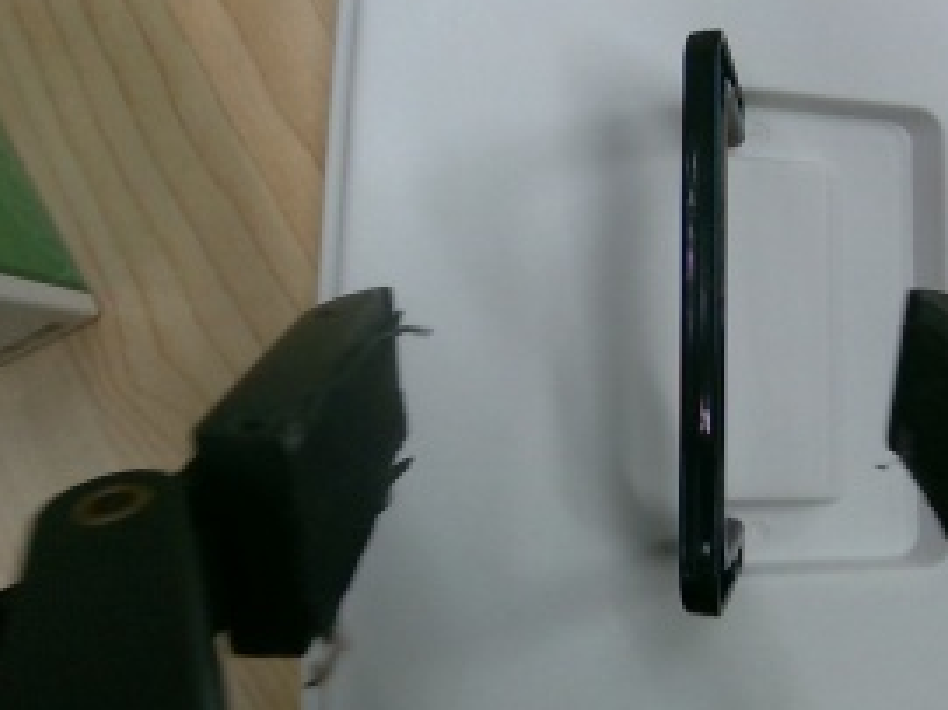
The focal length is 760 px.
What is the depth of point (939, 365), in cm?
9.0
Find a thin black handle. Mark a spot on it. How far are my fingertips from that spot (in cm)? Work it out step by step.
Where the fingertips would meet: at (646, 341), depth ≈ 11.2 cm
Thin black handle: at (715, 92), depth ≈ 13.6 cm
Forward = object depth − fingertip depth = 13.6 − 11.2 = 2.4 cm
Right of the fingertips ≈ 1.4 cm
Down from the fingertips ≈ -4.3 cm
Distance = √(forward² + right² + down²) = √(2.4² + 1.4² + (-4.3)²) = 5.1 cm
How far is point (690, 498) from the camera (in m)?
0.131
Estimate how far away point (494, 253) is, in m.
0.163
